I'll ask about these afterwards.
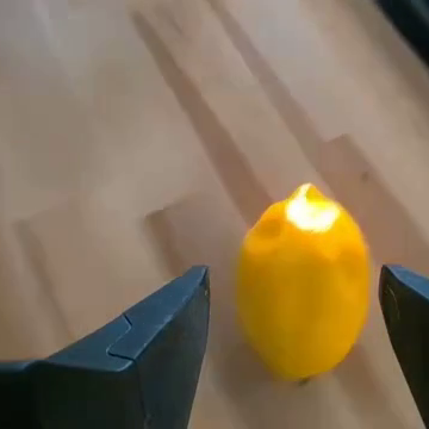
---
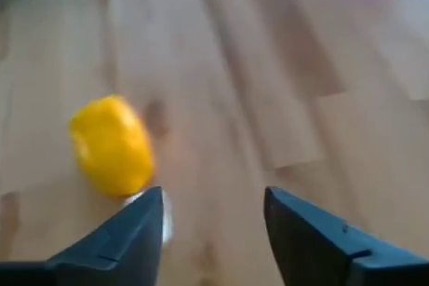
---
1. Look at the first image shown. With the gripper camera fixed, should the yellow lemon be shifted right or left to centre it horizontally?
left
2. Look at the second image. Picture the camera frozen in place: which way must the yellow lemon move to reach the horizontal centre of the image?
right
